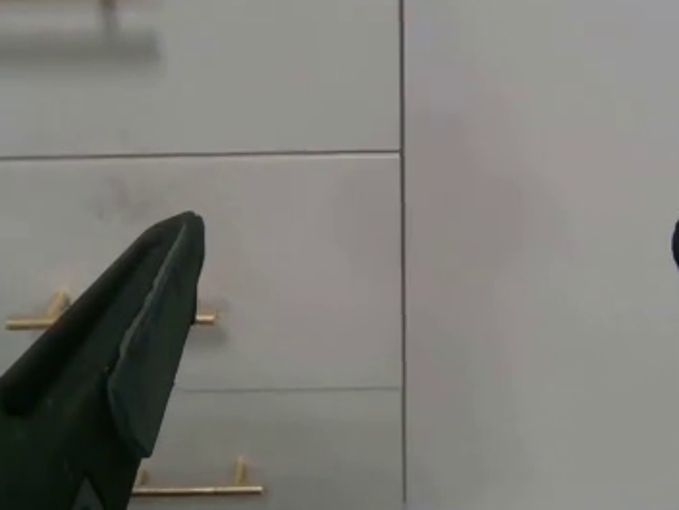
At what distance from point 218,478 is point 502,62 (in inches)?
19.68

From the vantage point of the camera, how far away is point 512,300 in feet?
1.577

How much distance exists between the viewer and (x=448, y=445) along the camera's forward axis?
612 millimetres

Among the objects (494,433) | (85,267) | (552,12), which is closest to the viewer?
(552,12)

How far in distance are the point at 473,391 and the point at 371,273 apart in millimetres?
168

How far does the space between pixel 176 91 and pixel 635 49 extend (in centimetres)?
27.2

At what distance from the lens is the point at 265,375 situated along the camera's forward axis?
0.549 metres

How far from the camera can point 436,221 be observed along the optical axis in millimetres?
436

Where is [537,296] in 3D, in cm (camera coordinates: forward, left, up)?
(47.7, -15.4, -3.2)

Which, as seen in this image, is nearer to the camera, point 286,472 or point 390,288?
point 390,288

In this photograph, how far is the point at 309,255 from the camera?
459 mm

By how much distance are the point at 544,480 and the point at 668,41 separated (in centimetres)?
47.7

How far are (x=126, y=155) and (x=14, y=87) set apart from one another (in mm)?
71

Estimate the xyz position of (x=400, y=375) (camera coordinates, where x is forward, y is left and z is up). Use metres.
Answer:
(0.543, -0.053, -0.104)

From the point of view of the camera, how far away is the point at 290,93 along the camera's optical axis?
0.379 metres

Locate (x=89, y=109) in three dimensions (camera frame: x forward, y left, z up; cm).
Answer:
(39.1, 15.0, 8.8)

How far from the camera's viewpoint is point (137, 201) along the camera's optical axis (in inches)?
17.09

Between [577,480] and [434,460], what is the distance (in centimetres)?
16.3

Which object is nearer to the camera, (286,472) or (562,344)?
(562,344)

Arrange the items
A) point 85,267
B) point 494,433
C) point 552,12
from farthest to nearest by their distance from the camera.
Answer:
point 494,433
point 85,267
point 552,12

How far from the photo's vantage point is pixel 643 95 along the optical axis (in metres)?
0.369

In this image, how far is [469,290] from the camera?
1.562 feet

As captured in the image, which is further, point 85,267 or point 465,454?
point 465,454
